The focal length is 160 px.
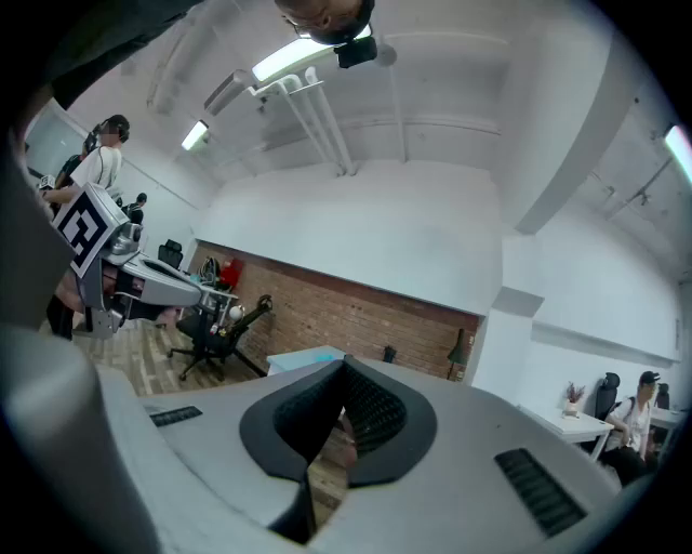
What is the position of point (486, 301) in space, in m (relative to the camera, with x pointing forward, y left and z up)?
(1.048, -1.088, -0.172)

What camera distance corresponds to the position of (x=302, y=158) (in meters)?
2.23

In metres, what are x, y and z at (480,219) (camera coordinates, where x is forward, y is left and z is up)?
(1.189, -1.209, 0.543)

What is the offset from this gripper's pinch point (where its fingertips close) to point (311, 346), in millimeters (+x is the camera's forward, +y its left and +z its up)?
(1470, 341, -631)

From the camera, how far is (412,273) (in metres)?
1.30

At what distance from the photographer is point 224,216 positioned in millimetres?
2546

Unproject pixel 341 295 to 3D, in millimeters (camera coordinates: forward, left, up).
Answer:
(1604, 52, -164)

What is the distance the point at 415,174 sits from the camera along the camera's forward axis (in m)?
1.50

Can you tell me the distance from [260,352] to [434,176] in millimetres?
2790

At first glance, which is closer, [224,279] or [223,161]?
[224,279]

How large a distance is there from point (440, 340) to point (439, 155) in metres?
1.95

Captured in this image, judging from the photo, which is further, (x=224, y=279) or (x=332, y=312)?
(x=224, y=279)

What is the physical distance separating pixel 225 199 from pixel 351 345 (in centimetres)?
362.6

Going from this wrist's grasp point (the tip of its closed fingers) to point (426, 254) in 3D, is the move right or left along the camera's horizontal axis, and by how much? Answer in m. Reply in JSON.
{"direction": "right", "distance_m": 0.681}

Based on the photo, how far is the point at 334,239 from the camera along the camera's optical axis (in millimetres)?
1615

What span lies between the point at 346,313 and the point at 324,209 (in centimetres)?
115.5

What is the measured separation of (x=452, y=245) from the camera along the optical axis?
123.4 cm

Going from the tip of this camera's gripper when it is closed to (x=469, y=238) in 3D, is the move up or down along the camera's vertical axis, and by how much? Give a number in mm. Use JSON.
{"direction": "up", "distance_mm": 402}

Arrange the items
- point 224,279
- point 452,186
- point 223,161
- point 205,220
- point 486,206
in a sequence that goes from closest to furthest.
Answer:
point 486,206, point 452,186, point 224,279, point 223,161, point 205,220

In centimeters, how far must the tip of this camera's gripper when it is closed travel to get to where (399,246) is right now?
140.8

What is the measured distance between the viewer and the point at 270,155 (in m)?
2.25

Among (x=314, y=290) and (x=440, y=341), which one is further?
(x=314, y=290)

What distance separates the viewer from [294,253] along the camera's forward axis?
1.74 m

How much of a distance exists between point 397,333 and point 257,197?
2.74 meters

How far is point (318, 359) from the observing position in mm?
868

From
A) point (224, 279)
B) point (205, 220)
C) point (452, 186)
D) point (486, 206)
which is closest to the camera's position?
point (486, 206)

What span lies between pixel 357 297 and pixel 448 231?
1021mm
